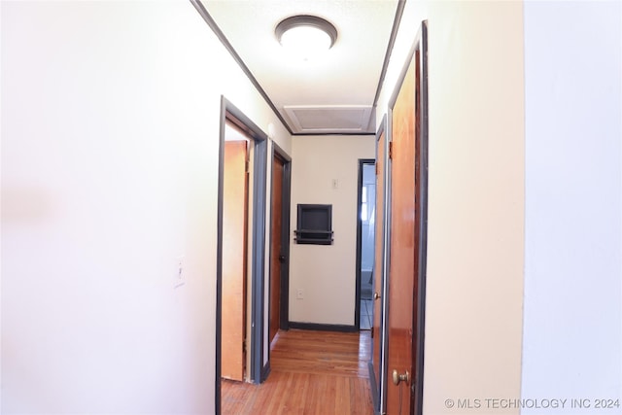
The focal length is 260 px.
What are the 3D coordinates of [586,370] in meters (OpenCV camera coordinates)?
(0.39, 0.23, 0.37)

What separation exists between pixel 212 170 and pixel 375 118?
178 centimetres

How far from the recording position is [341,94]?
7.21 feet

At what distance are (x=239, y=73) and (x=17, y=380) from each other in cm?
169

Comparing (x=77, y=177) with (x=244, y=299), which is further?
(x=244, y=299)

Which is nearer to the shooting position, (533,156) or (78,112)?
(533,156)

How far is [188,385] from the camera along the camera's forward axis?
1.19 meters

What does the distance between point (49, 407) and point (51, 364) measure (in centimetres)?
10

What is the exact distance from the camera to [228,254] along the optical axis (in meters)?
2.23

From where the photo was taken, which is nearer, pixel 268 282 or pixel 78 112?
pixel 78 112

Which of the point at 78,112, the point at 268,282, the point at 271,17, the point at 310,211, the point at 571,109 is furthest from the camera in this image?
the point at 310,211

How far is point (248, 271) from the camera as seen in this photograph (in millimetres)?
2254

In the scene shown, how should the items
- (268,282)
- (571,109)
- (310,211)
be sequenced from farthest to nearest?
(310,211) > (268,282) > (571,109)

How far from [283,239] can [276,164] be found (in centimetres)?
93

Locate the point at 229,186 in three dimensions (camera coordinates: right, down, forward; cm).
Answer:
(-69, -18, 223)

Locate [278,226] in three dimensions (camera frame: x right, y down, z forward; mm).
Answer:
(-385, 230, 3096)

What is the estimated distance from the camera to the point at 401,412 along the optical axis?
1.08 metres

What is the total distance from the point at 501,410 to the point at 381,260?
1448mm

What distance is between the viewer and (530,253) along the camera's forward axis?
38 cm

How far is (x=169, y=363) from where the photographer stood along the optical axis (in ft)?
3.46

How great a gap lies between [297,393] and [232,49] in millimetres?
2536

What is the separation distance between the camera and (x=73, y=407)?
27.0 inches

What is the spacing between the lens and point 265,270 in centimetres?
235
